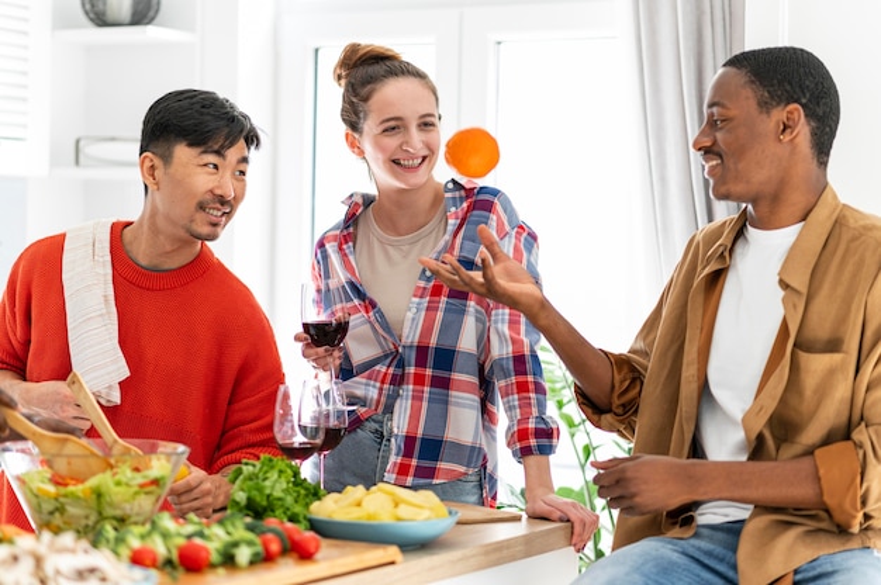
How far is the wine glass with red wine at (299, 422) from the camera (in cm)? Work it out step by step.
Edge pixels: (304, 379), (304, 460)
Physical size ≈ 14.2 cm
Size in the image = 460 − 379 = 81 px
Focal length ≈ 1300 px
Depth = focal length × physical size ÷ size in the image = 1300 × 14.2 ÷ 81 = 227.9 cm
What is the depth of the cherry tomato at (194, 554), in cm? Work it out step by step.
Edge pixels: (176, 555), (211, 555)
Physical size ≈ 4.9 cm
Size in the image = 211 − 176 = 35 px
Depth = focal length × physical size ÷ size in the image = 1300 × 4.9 ÷ 35 = 182.0 cm
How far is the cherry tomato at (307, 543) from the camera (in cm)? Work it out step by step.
Edge pixels: (291, 545), (321, 545)
Physical size ≈ 4.5 cm
Size in the image = 321 − 291 = 30 px
Depth = focal length × physical size ÷ size in the image = 1300 × 4.5 ÷ 30 = 195.0 cm
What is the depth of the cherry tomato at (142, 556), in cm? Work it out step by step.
Edge pixels: (128, 558), (159, 558)
Physical size ≈ 4.3 cm
Size in the image = 159 − 128 = 31 px
Depth = focal length × physical size ÷ size in the image = 1300 × 4.3 ÷ 31 = 180.3 cm
